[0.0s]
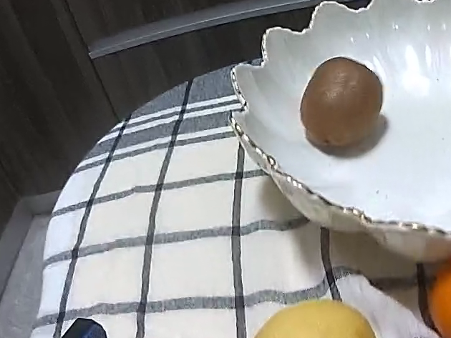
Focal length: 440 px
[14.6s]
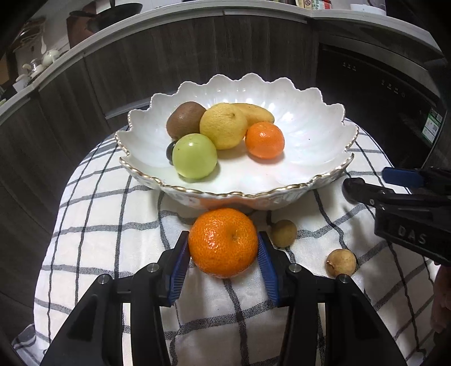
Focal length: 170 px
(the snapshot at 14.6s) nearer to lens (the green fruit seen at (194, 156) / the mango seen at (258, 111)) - the green fruit
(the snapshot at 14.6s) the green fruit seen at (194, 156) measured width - 0.047 metres
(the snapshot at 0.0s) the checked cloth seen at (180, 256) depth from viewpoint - 0.278 metres
